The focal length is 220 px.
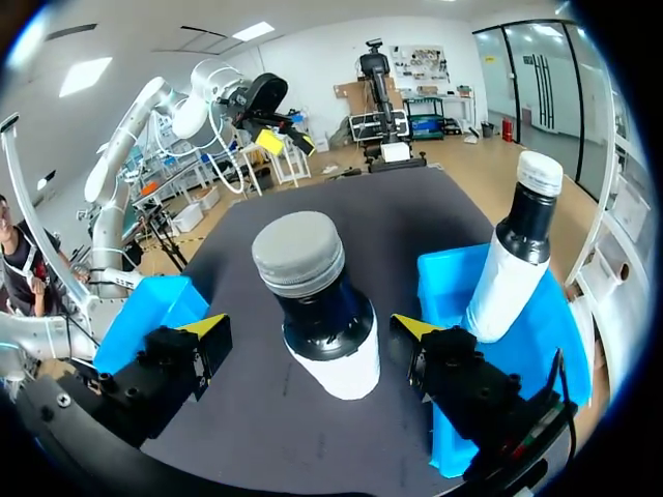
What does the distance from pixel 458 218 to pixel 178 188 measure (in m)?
5.293

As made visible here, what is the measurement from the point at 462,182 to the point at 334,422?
232.8 centimetres

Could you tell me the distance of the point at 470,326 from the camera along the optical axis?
0.637ft

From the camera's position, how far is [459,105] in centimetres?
289.0

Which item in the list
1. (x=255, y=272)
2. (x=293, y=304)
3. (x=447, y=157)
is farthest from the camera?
(x=447, y=157)

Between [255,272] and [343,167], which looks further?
[343,167]

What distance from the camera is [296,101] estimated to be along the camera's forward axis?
3.362m

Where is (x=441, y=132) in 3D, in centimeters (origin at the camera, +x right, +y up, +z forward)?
(211.0, 189.5, 298.5)

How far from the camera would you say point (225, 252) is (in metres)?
0.474

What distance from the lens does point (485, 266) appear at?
0.164m

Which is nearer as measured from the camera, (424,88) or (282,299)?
(282,299)

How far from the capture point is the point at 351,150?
327.9 cm

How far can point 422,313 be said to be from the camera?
24.3 centimetres

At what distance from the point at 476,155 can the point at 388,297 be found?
305.3 cm

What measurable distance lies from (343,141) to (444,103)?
7.064ft

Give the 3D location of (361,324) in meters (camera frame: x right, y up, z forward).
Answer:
(0.025, -0.048, 0.120)

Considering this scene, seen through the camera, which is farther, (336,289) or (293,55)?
(293,55)

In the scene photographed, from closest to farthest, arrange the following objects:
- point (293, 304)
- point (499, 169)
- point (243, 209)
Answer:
point (293, 304) < point (243, 209) < point (499, 169)

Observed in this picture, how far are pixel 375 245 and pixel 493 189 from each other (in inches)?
82.37

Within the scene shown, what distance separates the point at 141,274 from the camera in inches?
19.37

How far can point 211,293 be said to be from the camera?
0.372m

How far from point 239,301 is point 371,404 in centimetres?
25.9

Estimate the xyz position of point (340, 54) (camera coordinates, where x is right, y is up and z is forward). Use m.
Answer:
(0.369, 3.236, 2.721)
